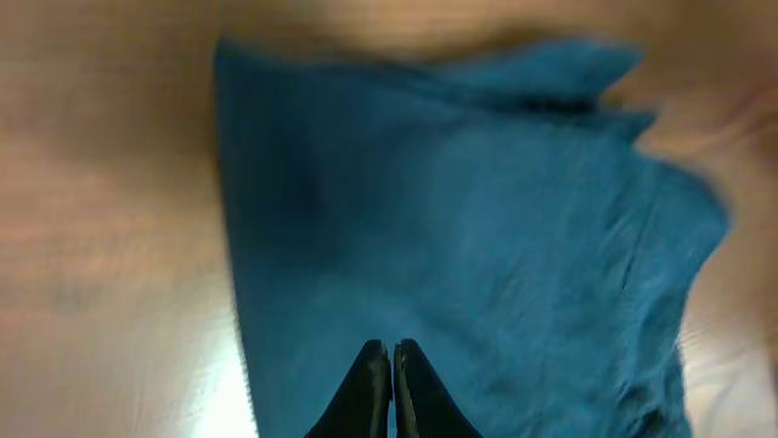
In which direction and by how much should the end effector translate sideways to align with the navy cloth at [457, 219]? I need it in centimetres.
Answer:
right: 3.7
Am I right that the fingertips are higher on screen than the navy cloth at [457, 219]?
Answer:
no
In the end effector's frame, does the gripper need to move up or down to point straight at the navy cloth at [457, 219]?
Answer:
down
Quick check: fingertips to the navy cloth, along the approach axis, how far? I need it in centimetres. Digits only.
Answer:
12.6
